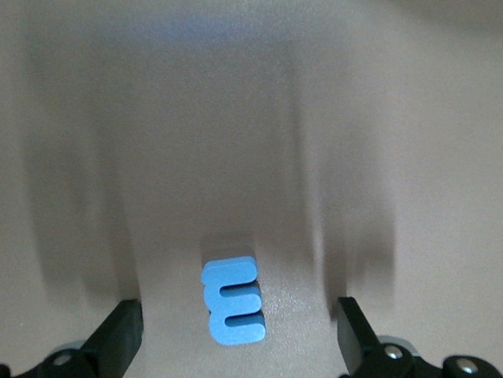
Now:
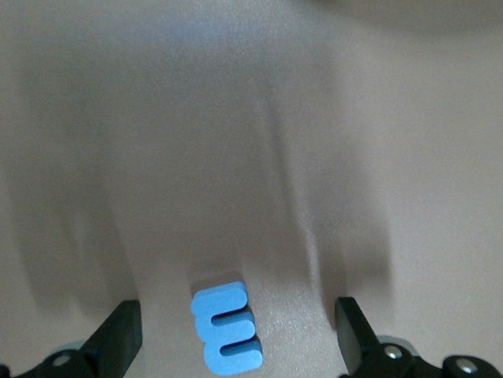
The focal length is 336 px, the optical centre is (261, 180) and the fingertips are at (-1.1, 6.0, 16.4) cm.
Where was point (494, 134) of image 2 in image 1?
out of view
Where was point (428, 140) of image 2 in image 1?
[452, 137]
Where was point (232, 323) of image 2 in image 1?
[240, 296]
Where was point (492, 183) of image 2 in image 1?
out of view
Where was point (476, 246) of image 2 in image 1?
[485, 246]
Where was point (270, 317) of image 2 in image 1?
[276, 294]
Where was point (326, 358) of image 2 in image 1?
[325, 338]
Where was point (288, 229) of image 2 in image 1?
[299, 212]
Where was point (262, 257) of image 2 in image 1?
[274, 236]
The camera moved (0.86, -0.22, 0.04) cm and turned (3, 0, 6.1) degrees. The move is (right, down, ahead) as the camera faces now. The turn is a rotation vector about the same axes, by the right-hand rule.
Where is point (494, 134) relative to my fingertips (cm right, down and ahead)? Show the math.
Match in image 1: out of view, so can't triangulate
Depth by eye ≈ 14.7 cm
Right of the camera = (x − centre x) × depth ÷ focal length = (494 − 261) × 14.7 ÷ 336 = 10.2 cm
Down from the camera = (y − centre y) × depth ÷ focal length = (134 − 180) × 14.7 ÷ 336 = -2.0 cm
Offset = (right, down, depth) − fingertips = (10.2, -2.0, 14.7) − (-1.1, 6.0, 16.4) = (11.3, -8.0, -1.7) cm
Between the fingers? no
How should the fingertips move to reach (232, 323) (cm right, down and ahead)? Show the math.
Match in image 1: (240, 296)
Lens distortion: small
Corrected for the turn = (240, 296) rotated by (-3, 0, -6.1) degrees = (253, 318)
Parallax in x = 253 − 232 = 21 px
Pixels from centre = 253 − 261 = -8 px
Depth = (focal length × move right − pixels from centre × move ahead) ÷ parallax = (336 × 0.86 − (-8) × 0.04) ÷ 21 = (288.96 − (-0.32)) ÷ 21 = 289.28 ÷ 21 = 13.8 cm
Right of the camera = (x − centre x) × depth ÷ focal length = (232 − 261) × 13.8 ÷ 336 = -1.2 cm
Down from the camera = (y − centre y) × depth ÷ focal length = (323 − 180) × 13.8 ÷ 336 = 5.9 cm
Offset = (right, down, depth) − fingertips = (-1.2, 5.9, 13.8) − (-1.1, 6.0, 16.4) = (-0.1, -0.1, -2.6) cm
Between the fingers? maybe
